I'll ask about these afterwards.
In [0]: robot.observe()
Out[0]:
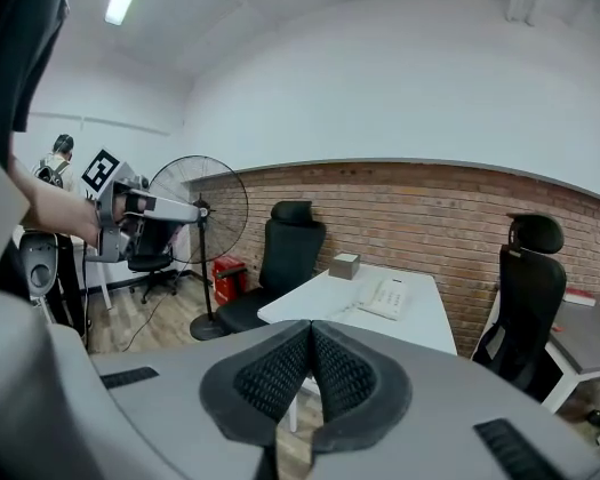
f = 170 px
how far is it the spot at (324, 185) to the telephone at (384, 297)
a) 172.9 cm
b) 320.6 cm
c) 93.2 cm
c
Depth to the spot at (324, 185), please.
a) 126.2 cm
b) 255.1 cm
a
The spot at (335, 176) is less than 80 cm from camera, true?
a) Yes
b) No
b
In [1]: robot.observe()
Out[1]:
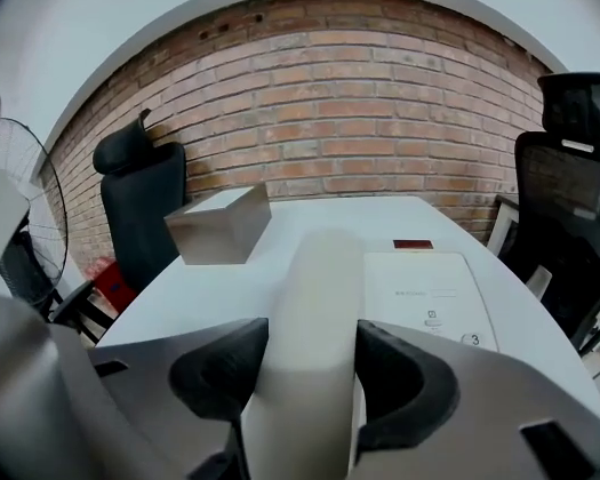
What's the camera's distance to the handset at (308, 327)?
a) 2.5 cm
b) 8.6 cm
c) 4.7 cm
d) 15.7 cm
b
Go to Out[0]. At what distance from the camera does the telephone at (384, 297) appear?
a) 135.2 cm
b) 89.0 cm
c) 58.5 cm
c
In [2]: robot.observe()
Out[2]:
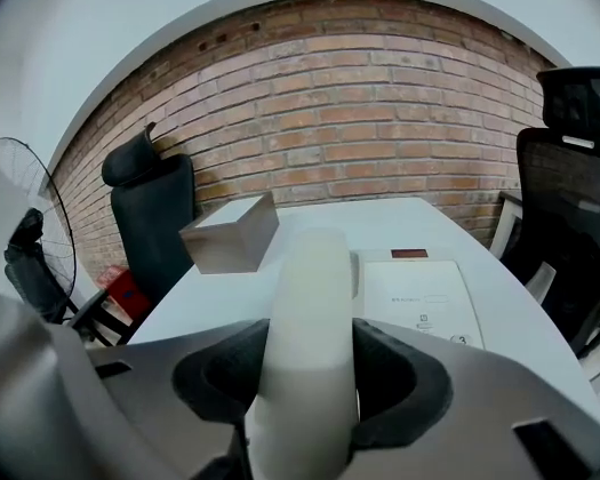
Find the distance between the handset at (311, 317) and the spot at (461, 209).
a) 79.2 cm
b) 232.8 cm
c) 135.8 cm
a
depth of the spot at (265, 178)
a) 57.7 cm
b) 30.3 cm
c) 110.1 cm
a
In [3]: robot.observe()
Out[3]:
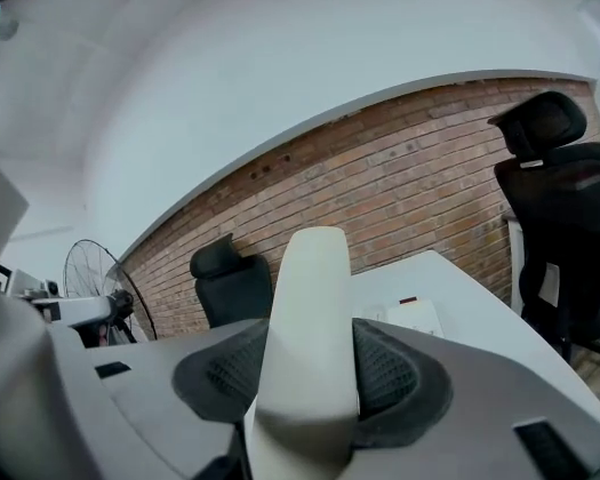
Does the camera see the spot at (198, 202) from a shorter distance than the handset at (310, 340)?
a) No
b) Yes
a
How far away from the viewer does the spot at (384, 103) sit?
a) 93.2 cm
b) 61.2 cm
b
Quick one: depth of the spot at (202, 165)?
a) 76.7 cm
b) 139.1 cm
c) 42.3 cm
a
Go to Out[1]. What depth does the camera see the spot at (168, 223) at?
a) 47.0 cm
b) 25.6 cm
b
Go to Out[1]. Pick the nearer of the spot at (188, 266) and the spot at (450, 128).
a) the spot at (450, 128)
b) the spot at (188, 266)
b
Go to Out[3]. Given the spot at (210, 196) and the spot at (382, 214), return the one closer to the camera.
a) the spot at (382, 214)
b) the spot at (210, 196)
a
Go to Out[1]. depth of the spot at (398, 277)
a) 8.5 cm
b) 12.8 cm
b
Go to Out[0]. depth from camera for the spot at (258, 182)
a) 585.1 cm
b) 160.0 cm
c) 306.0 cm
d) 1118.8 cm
b
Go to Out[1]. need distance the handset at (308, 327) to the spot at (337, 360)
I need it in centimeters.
2.3 cm
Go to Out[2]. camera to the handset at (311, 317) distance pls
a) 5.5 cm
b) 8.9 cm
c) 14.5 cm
b
